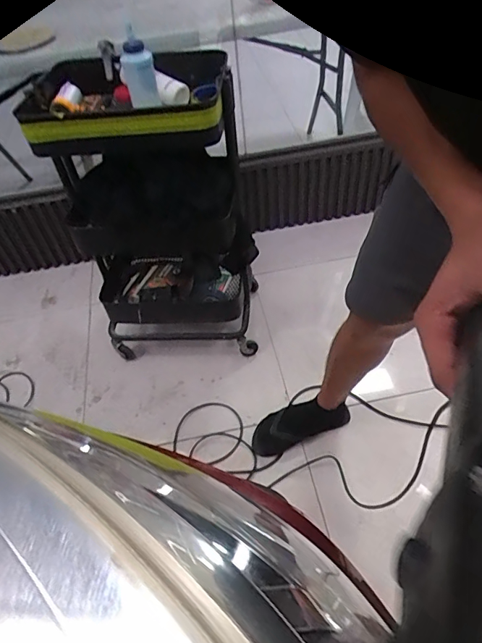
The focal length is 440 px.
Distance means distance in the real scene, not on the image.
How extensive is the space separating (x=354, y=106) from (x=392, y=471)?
183.9 cm

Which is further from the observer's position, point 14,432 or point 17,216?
point 17,216

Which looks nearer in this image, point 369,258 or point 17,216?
point 369,258

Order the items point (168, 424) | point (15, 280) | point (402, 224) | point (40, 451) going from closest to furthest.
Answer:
point (40, 451)
point (402, 224)
point (168, 424)
point (15, 280)

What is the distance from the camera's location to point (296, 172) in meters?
1.648

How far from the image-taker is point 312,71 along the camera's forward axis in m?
2.497

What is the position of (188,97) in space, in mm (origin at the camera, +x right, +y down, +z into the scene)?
(-119, -507, 1006)

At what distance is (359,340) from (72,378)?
951 millimetres

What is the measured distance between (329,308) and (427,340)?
134.1cm

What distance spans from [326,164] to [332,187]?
0.350ft

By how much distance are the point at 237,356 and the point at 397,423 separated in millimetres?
505

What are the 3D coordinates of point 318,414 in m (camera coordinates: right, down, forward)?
(0.217, 0.261, 1.249)

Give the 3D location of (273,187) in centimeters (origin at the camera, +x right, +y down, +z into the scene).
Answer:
(12.1, -50.5, 167.2)

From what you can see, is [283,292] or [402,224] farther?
[283,292]

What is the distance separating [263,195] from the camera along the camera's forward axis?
1687 millimetres

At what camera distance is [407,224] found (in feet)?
2.344

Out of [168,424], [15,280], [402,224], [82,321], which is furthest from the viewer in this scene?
[15,280]

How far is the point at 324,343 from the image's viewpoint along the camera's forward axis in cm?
151.9

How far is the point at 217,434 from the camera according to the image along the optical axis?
124.0 centimetres

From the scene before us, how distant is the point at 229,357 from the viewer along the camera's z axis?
4.596 feet

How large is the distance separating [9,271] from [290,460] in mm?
1296

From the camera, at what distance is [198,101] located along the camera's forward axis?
1.032 m

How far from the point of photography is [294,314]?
1.570 m
